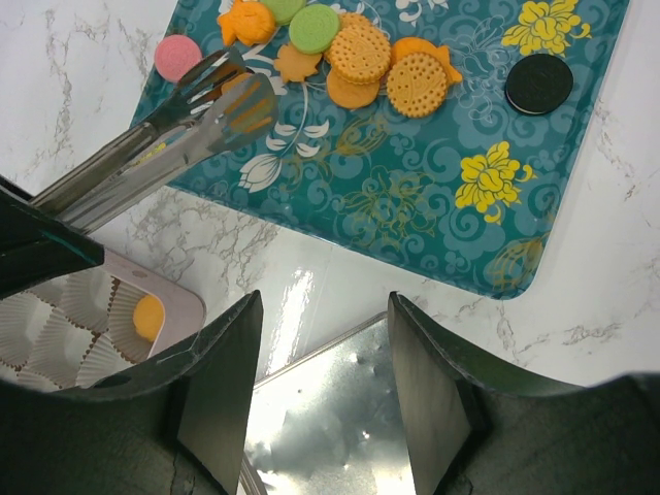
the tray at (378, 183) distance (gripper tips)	8.0 in
